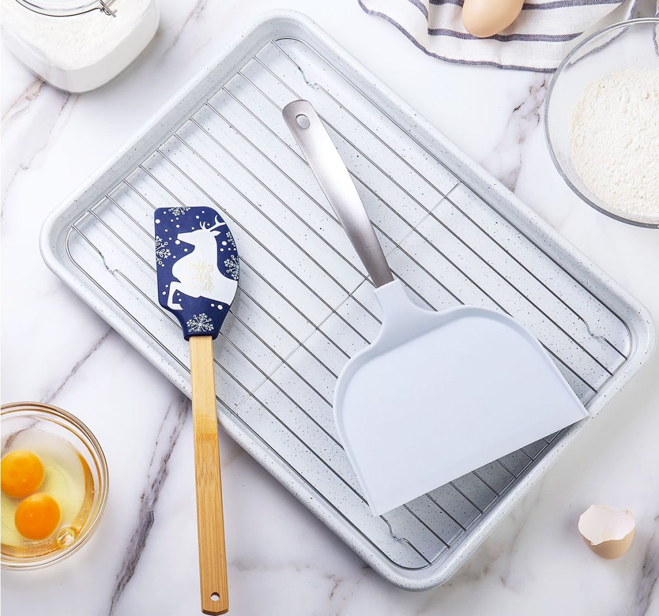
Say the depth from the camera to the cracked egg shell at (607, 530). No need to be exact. It's about 32 in away.
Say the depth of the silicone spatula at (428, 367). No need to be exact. It's about 31 in away.
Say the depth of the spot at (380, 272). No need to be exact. It's about 31 in away.
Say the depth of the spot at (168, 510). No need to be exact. It's about 32 in away.
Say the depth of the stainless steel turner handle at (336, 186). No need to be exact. It's about 31 in away.
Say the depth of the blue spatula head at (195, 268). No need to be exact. It's about 31 in away.
